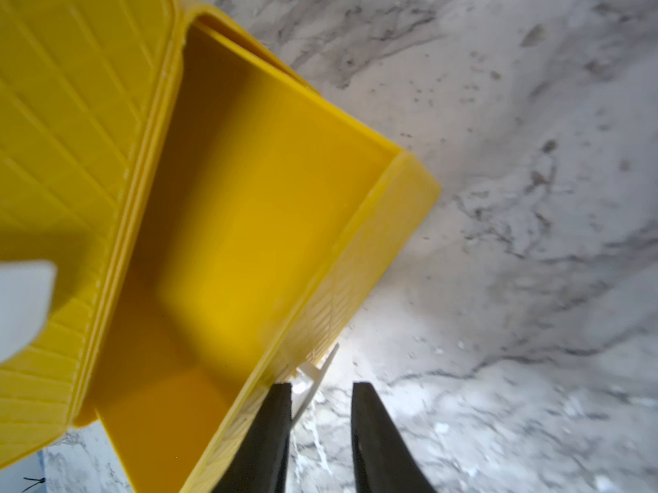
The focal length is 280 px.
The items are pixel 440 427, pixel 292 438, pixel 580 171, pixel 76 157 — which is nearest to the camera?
pixel 76 157

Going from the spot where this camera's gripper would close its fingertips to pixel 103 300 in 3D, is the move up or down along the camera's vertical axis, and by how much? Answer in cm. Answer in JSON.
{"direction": "up", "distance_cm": 3.1}

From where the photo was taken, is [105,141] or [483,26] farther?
[483,26]

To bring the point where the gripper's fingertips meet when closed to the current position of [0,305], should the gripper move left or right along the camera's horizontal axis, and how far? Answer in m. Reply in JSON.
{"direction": "left", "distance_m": 0.083}

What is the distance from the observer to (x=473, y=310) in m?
0.11

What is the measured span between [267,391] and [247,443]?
0.02 m

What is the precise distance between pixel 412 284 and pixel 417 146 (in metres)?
0.06

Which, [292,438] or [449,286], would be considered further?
[292,438]

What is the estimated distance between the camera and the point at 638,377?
9.2 centimetres

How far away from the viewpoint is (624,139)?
0.09 meters

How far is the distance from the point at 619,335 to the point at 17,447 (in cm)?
23.3

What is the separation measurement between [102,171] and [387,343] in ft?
0.41

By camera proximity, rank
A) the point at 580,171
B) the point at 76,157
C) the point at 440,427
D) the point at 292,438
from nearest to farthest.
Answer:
the point at 76,157
the point at 580,171
the point at 440,427
the point at 292,438

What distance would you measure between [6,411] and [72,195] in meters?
0.09

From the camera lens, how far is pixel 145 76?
71 millimetres

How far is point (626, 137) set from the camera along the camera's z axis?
90 mm

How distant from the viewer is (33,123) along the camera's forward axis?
60 millimetres

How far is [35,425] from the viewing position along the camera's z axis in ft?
0.37

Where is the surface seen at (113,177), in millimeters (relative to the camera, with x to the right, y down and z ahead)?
(-65, -20, 80)

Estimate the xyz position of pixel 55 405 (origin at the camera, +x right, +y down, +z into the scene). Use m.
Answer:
(-0.119, 0.065, 0.114)

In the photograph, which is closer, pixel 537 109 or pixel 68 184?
pixel 68 184

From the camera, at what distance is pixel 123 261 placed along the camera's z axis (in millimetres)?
99

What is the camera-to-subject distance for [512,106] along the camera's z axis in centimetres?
10.4

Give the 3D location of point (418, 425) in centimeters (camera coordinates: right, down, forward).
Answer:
(3.9, 7.4, 12.6)

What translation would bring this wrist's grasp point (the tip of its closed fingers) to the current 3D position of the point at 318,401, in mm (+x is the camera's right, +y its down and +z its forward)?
(-1, 29, 55)

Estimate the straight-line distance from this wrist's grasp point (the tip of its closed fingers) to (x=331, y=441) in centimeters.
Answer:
7.0
